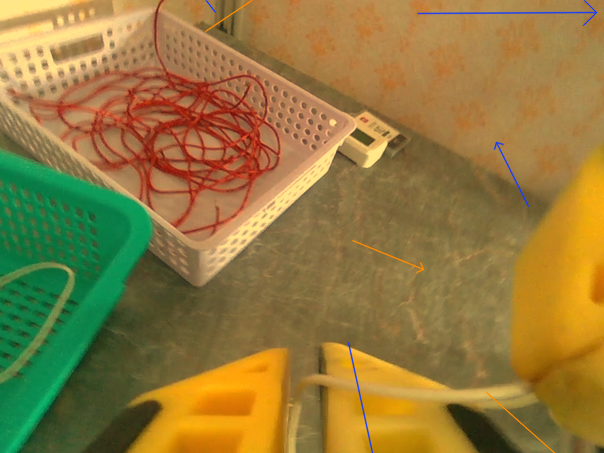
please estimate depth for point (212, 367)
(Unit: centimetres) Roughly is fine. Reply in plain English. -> Maybe 31 centimetres.
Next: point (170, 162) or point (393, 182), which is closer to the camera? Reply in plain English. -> That's point (170, 162).
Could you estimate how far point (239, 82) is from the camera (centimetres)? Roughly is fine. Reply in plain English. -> 49 centimetres from the camera.
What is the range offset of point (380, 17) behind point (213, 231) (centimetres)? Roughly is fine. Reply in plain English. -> 20 centimetres, approximately.
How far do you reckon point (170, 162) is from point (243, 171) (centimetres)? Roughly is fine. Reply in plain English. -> I get 9 centimetres.
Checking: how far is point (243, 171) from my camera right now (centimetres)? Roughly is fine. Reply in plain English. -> 44 centimetres or so.
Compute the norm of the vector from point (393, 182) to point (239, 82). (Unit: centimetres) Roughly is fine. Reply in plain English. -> Roughly 24 centimetres in a straight line.
